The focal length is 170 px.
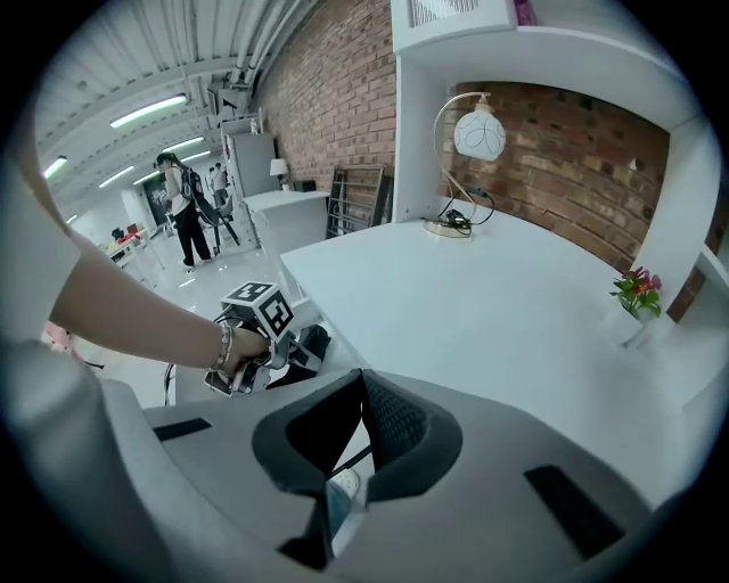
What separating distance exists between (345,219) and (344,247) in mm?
823

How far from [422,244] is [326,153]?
117.7 centimetres

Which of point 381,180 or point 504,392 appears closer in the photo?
point 504,392

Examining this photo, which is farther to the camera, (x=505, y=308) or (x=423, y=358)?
(x=505, y=308)

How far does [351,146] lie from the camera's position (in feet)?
2.78

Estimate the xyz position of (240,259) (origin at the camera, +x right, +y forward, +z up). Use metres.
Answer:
(-1.571, 1.874, 0.385)

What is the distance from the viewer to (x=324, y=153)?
1060 millimetres

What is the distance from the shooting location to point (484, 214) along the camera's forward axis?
46.2 cm

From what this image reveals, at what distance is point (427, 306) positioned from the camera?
22.7cm

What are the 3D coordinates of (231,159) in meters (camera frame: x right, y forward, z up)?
(-1.554, 1.406, 1.506)

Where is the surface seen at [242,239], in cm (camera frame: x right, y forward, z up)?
(-191.2, 227.4, 77.3)

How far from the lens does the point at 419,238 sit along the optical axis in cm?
41.3

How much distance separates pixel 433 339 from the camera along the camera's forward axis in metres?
0.19

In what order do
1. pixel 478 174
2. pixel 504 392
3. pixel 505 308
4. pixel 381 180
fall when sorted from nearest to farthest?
pixel 504 392
pixel 505 308
pixel 478 174
pixel 381 180

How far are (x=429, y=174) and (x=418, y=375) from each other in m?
0.60

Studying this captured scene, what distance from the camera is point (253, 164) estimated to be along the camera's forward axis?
1519mm

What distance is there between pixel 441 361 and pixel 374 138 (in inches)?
40.04

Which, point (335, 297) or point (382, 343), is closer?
point (382, 343)

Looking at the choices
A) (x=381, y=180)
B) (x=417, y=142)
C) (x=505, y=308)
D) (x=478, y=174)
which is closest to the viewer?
(x=505, y=308)

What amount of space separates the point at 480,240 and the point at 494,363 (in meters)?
0.36

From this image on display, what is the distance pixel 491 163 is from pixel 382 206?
49.3 centimetres

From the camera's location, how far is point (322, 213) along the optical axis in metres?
1.18

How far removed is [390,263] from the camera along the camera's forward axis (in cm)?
32.0
